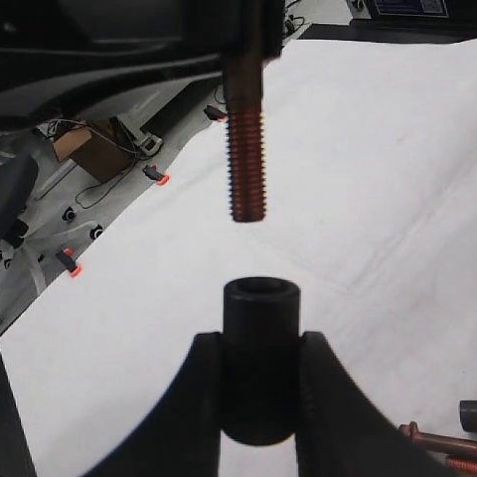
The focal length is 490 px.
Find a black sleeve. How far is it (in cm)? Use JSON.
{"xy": [260, 311], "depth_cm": 10.4}
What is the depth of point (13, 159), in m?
1.965
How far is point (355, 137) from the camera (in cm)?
50.0
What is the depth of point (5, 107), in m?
0.106
